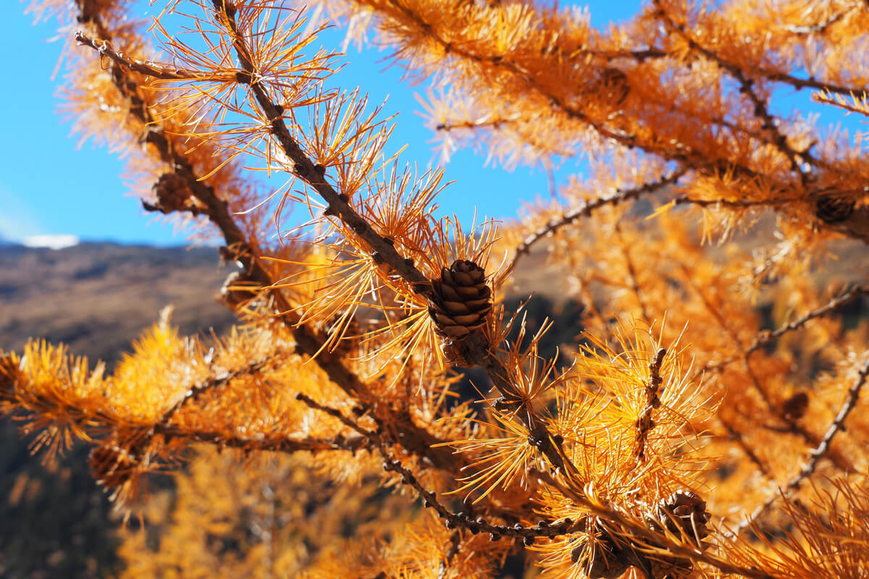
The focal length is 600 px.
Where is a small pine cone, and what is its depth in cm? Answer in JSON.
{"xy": [460, 299], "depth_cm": 19.7}
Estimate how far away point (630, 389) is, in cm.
23.3
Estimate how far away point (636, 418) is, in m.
0.227
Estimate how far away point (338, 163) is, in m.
0.213
